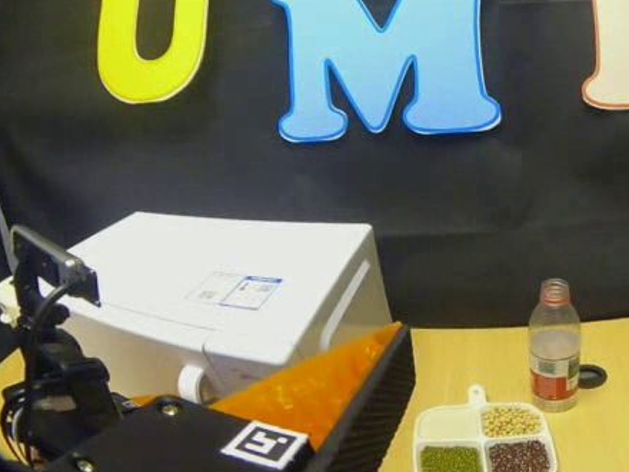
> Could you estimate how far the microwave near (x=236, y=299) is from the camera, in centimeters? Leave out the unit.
43.8
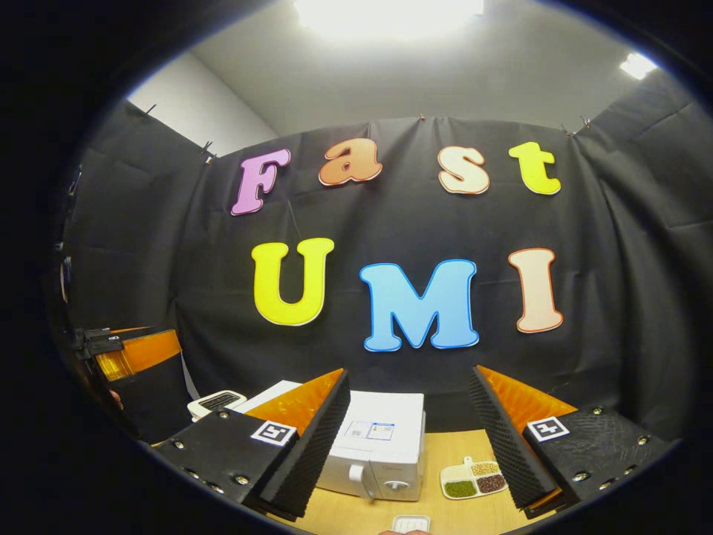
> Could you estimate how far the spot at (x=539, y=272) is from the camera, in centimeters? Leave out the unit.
56.3
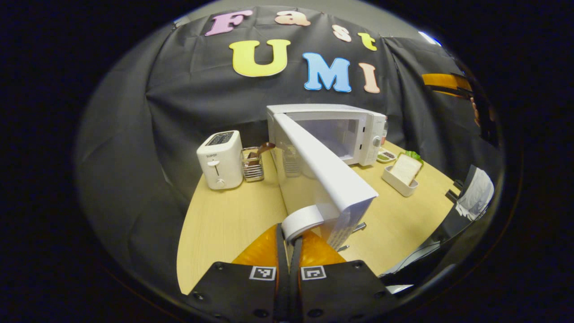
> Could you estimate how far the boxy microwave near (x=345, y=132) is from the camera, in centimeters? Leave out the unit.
60.1
